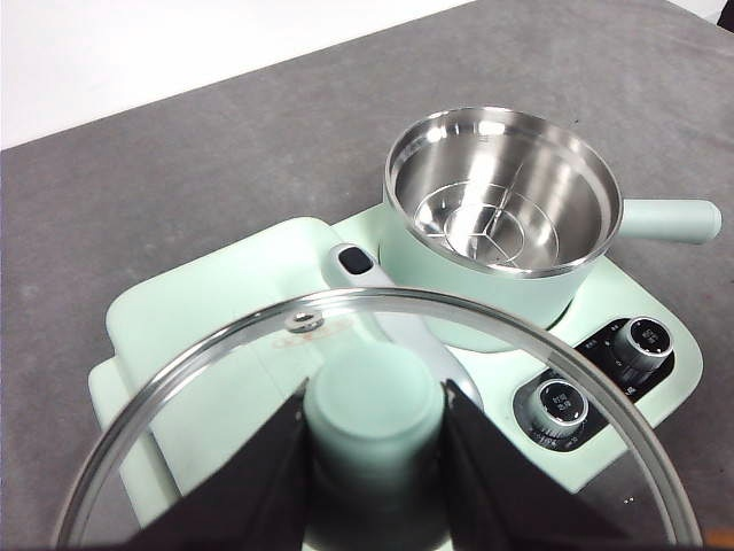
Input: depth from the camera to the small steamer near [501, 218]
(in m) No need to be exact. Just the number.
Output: 0.41
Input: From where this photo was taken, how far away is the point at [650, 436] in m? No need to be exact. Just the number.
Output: 0.15
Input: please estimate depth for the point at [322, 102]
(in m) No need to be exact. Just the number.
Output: 0.62
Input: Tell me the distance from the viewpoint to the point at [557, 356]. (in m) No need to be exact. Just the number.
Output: 0.17
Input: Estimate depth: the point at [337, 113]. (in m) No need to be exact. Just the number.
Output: 0.61
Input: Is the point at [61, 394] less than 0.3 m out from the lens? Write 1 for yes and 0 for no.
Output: 0
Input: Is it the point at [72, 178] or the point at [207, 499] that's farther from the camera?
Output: point at [72, 178]
